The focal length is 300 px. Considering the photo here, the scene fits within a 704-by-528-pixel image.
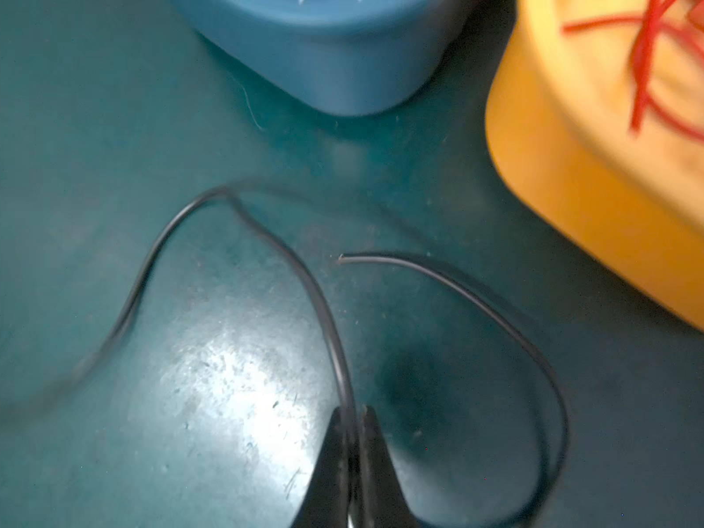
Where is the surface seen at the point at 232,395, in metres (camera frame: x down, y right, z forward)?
(0.053, -0.051, 0.129)

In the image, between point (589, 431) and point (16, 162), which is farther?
point (16, 162)

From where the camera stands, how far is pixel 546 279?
0.12 metres

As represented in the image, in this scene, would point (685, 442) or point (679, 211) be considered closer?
point (679, 211)

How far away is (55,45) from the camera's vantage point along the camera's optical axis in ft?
0.50

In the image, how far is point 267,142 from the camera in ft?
0.45

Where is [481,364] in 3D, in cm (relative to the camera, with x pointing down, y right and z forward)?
(3.8, 5.2, 12.1)

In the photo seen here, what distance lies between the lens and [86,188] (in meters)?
0.14

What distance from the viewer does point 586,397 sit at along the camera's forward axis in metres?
0.12

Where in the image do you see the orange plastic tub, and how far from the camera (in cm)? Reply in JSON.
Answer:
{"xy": [602, 219], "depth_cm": 8.9}

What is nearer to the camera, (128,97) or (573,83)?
(573,83)

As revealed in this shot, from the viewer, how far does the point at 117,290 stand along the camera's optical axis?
0.452ft

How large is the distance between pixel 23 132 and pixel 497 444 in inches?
10.24

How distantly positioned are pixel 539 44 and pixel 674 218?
0.05 m

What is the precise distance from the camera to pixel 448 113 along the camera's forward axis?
0.13 metres

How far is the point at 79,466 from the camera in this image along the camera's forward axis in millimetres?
133

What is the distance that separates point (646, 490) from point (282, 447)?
0.14 metres

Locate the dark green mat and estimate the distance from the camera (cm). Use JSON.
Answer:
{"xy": [53, 137], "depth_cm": 14.7}

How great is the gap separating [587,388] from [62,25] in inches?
11.62
